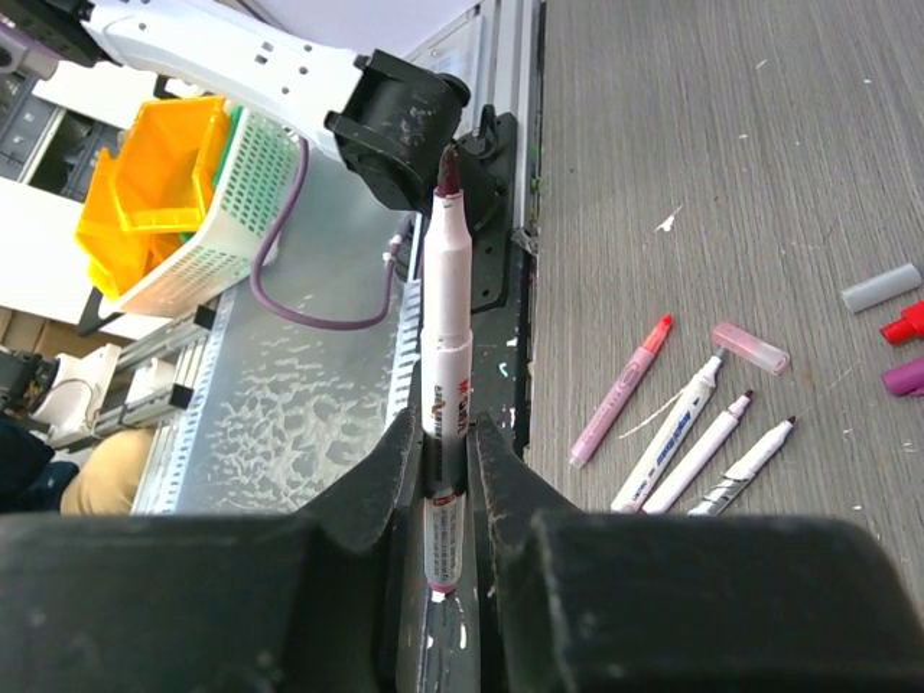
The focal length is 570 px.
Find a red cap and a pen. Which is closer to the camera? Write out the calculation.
Red cap: at (905, 328), depth ≈ 25.2 cm
Pen: at (604, 417), depth ≈ 33.5 cm
Compare the depths: 25.2 < 33.5
Answer: red cap
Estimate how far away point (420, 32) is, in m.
0.68
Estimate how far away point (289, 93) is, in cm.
37.8
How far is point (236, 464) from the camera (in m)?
0.59
